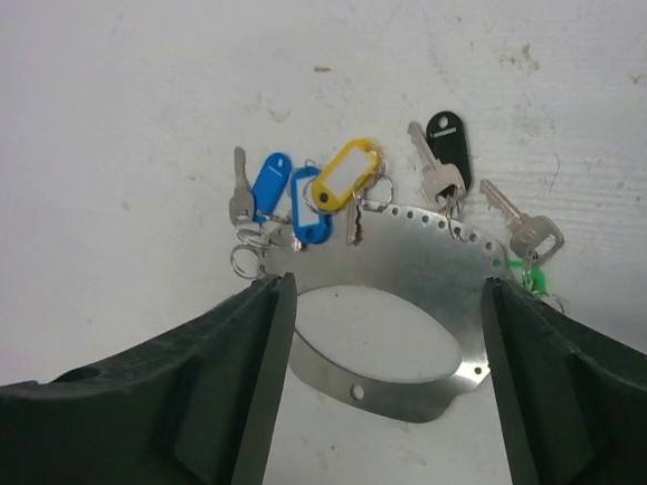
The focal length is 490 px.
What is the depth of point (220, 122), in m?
0.337
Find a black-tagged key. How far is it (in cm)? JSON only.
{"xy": [444, 127], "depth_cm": 26.8}
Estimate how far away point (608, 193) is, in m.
0.235
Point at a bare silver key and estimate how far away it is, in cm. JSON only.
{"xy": [440, 174], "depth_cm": 26.6}
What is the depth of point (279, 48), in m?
0.319
